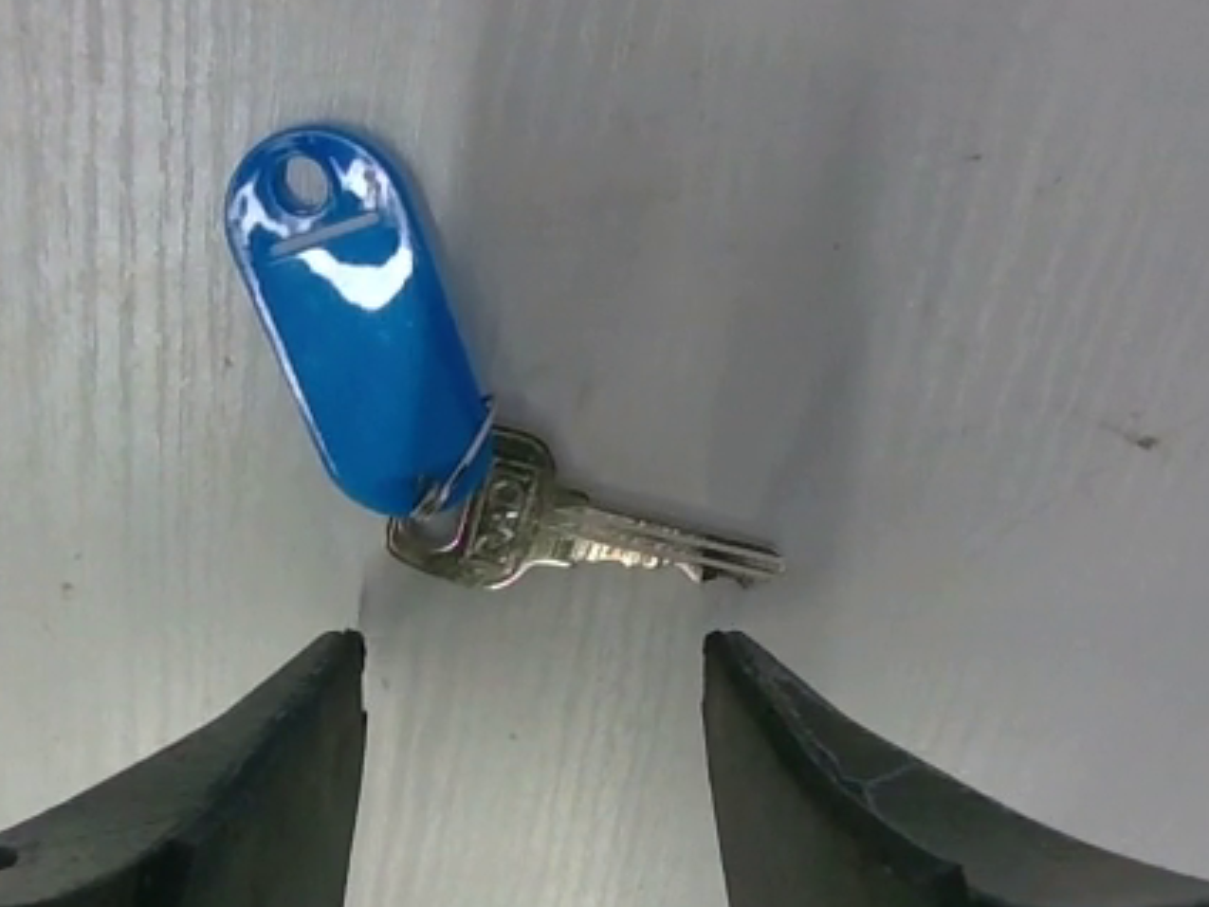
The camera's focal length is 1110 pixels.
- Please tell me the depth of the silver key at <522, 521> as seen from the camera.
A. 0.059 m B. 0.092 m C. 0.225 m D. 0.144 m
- D
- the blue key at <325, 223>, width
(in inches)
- 0.8 in
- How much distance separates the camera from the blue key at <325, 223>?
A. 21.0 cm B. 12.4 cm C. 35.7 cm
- B
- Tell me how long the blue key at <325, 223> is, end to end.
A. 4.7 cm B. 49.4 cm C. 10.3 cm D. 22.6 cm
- A
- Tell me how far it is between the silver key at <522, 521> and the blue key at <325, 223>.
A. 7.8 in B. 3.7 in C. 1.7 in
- C
